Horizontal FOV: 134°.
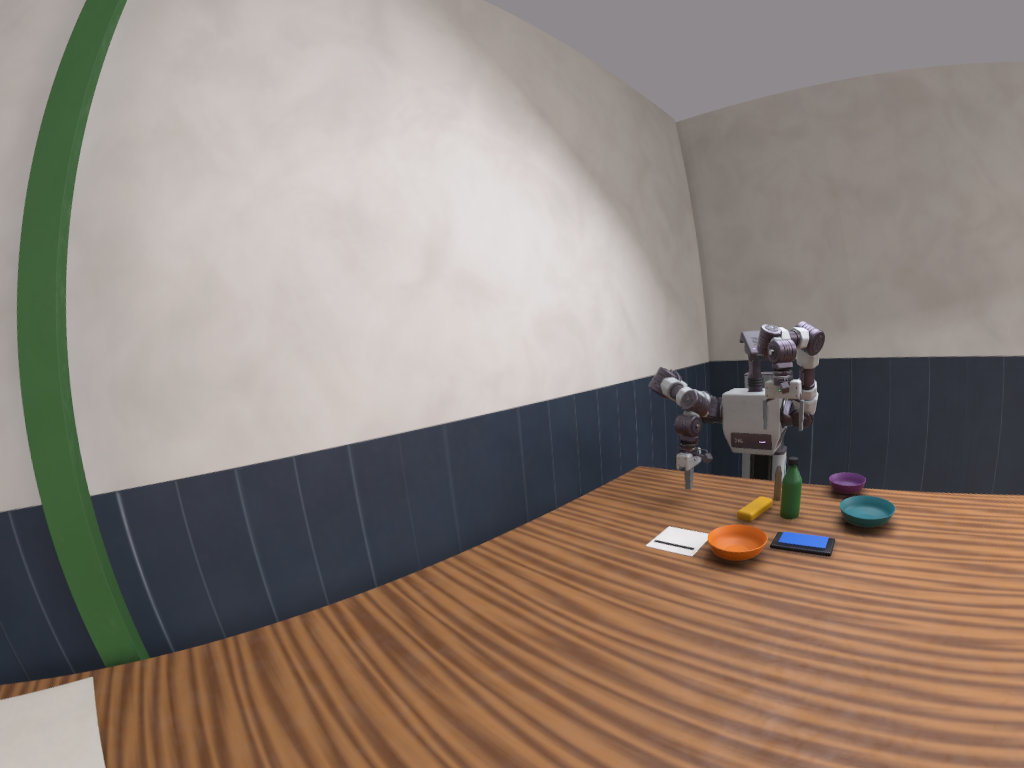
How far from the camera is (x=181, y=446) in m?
0.917

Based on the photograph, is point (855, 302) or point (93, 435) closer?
point (93, 435)

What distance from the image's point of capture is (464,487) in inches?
61.77

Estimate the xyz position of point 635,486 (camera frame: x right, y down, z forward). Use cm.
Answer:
(46.0, 38.2, 155.6)

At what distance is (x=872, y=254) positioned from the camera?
2156 mm

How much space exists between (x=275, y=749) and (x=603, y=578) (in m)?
0.780

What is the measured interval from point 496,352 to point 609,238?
1.034 m

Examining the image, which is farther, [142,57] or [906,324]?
[906,324]

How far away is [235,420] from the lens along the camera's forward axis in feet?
3.369

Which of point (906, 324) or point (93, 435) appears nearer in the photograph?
point (93, 435)

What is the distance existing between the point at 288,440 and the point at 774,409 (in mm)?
1701

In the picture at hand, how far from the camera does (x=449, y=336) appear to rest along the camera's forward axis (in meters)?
1.525

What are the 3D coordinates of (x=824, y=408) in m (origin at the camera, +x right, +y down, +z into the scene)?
(2.229, 0.175, 2.569)

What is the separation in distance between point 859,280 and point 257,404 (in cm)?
337.7

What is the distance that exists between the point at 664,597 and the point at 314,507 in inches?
38.89

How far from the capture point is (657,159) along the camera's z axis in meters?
2.689

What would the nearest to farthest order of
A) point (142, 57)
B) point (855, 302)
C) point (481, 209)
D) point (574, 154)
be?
point (142, 57), point (481, 209), point (574, 154), point (855, 302)

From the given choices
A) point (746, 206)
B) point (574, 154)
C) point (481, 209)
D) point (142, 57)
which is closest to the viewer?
point (142, 57)

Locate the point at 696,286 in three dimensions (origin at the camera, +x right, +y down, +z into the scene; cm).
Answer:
(138.0, -72.9, 302.2)

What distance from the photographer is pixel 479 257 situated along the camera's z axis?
5.300 ft

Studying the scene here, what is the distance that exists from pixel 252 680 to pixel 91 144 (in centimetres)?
137.7

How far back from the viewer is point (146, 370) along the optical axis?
0.851m

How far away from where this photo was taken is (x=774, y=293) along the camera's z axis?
2750mm
